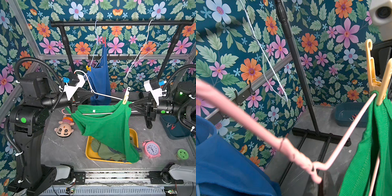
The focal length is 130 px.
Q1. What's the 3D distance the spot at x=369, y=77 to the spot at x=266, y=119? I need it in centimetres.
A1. 71 cm

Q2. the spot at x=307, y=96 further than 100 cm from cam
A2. no

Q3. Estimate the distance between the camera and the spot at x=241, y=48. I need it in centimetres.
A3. 69 cm

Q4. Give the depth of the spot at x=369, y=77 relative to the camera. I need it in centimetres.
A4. 17 cm

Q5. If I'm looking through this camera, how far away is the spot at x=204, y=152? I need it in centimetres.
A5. 31 cm

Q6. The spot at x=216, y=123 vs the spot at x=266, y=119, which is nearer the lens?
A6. the spot at x=216, y=123

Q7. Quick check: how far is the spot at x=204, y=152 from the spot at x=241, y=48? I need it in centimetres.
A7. 49 cm

